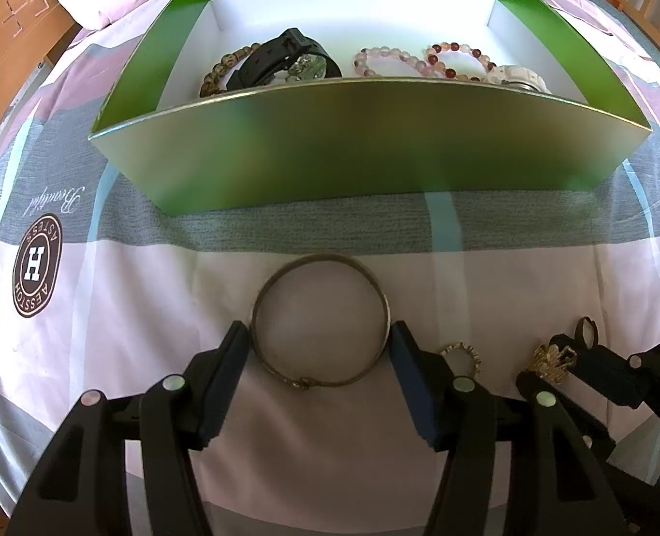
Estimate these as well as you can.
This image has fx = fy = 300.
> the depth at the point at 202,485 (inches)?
About 4.1 in from the camera.
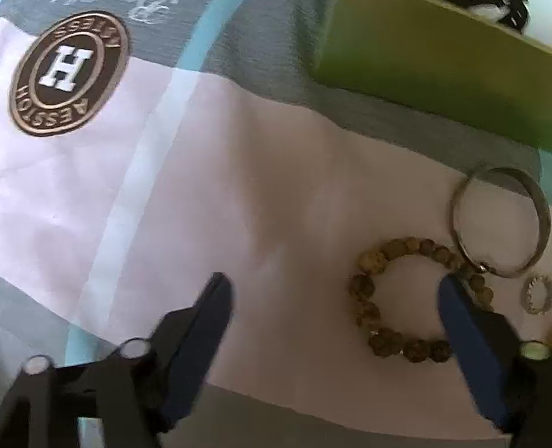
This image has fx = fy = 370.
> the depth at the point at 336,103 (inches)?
About 6.6 in from the camera.
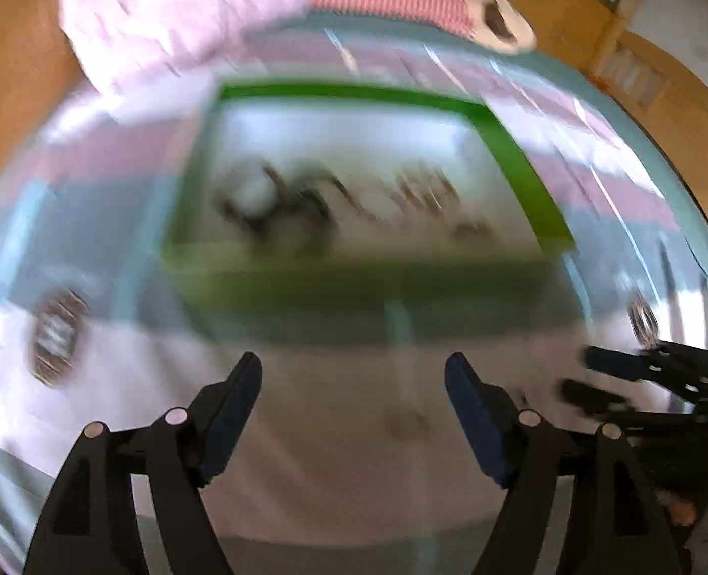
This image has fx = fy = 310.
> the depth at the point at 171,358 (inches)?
About 7.0 in from the camera.
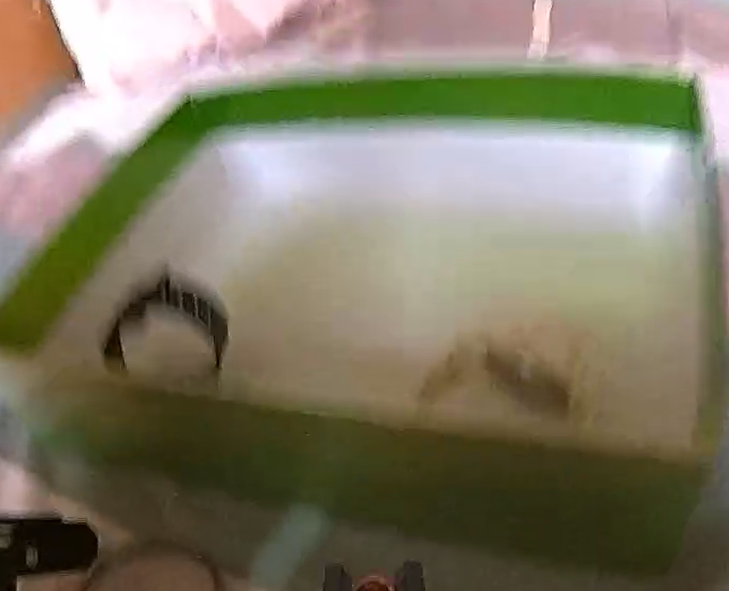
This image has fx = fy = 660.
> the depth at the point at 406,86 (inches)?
About 12.8 in from the camera.
